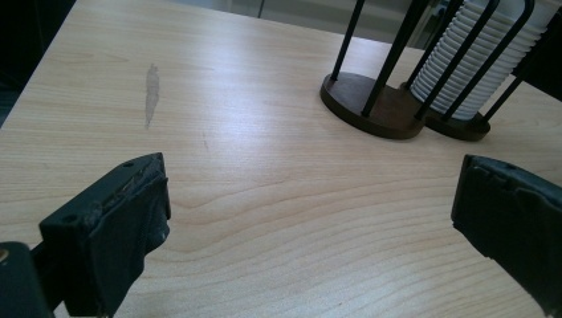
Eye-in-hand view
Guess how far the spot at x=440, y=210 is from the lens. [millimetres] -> 197
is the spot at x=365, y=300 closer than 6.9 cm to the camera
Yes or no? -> No.
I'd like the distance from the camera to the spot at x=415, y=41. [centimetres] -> 181.1
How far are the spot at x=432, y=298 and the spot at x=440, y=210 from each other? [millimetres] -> 75
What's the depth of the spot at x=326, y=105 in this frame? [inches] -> 10.6
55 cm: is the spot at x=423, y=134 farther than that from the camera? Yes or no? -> No.
